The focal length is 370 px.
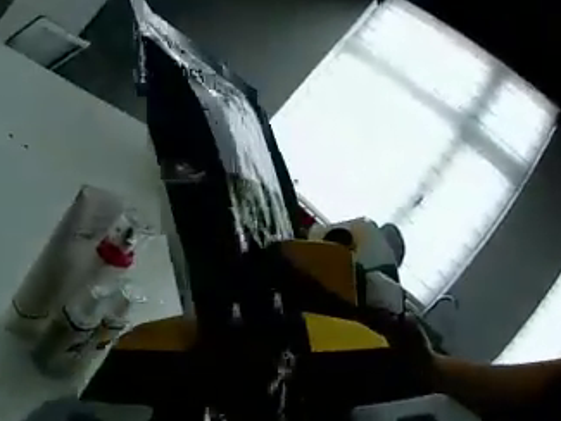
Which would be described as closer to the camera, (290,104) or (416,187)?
(416,187)

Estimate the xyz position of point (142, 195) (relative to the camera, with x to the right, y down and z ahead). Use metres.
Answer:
(-0.343, -0.030, 0.866)

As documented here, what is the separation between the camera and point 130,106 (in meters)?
2.949

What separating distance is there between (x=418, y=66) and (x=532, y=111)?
1.002 metres

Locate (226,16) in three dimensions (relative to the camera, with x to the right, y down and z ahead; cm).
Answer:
(-46.0, -170.3, 286.8)

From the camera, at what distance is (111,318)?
294mm

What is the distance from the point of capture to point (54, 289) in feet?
0.912

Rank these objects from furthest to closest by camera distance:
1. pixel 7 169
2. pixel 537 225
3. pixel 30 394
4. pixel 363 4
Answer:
pixel 363 4
pixel 537 225
pixel 7 169
pixel 30 394

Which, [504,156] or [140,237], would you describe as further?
[504,156]

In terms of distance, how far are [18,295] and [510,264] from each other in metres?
2.677

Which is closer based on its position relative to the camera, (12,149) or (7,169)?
(7,169)

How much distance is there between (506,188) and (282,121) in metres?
1.789

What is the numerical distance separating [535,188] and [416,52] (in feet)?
4.592

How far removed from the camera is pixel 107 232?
1.025ft

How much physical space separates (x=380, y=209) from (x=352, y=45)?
1314mm

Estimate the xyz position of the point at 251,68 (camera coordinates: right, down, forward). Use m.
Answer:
(-0.230, -1.146, 2.783)

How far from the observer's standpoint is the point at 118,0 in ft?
10.013

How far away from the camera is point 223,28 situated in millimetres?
2865

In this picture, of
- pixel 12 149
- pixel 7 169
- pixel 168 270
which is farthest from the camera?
pixel 168 270

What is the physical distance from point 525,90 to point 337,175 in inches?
66.61

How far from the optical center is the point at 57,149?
66.7 cm

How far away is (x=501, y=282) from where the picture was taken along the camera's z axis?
218.3cm

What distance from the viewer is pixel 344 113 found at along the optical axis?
8.639 feet
